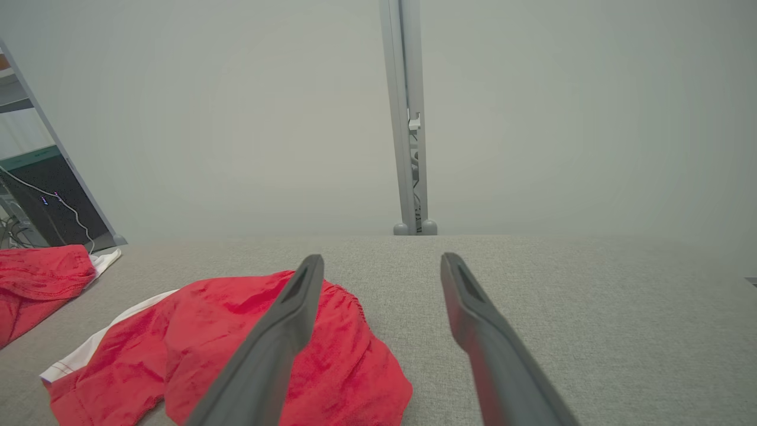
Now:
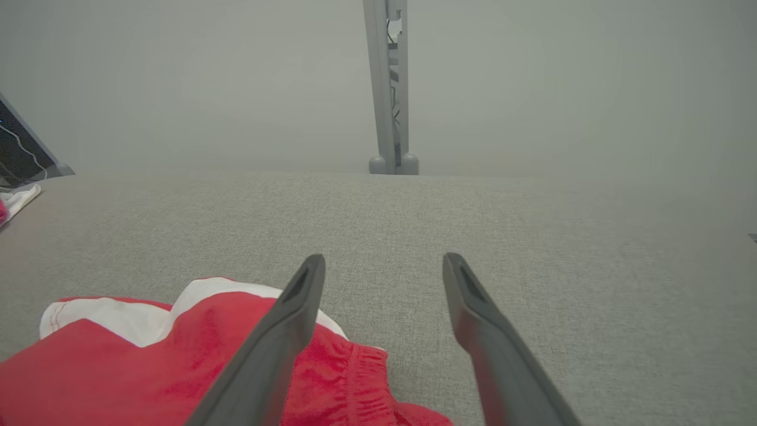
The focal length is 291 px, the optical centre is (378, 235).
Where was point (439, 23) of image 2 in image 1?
[449, 119]
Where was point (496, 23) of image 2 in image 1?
[494, 117]
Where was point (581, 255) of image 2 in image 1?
[588, 288]
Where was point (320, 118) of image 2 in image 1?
[352, 192]
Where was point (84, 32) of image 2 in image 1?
[163, 129]
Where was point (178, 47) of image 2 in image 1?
[240, 141]
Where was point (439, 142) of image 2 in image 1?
[454, 209]
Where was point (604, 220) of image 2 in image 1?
[603, 261]
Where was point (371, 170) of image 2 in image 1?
[396, 234]
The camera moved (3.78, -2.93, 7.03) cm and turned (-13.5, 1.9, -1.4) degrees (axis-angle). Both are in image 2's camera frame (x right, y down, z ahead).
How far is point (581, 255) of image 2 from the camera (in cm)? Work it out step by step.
In image 1: (588, 288)
Lens distortion: small
Corrected for the turn = (588, 288) rotated by (13.5, -1.9, 1.4) degrees = (570, 223)
Shift in y = 223 - 255 = -32 px
Pixels from centre = 223 - 235 = -12 px
Depth = (focal length * move down - pixels from centre * move ahead) / shift = (291 * (-2.93) - (-12) * 7.03) / (-32) = (-852.63 - (-84.36)) / (-32) = -768.27 / (-32) = 24.0 cm
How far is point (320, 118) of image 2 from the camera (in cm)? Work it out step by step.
In image 1: (352, 192)
Lens distortion: small
Corrected for the turn = (352, 192) rotated by (13.5, -1.9, 1.4) degrees = (342, 117)
Shift in x = 342 - 320 = 22 px
Pixels from centre = 342 - 378 = -36 px
Depth = (focal length * move right - pixels from centre * move ahead) / shift = (291 * 3.78 - (-36) * 7.03) / 22 = (1099.98 - (-253.08)) / 22 = 1353.06 / 22 = 61.5 cm
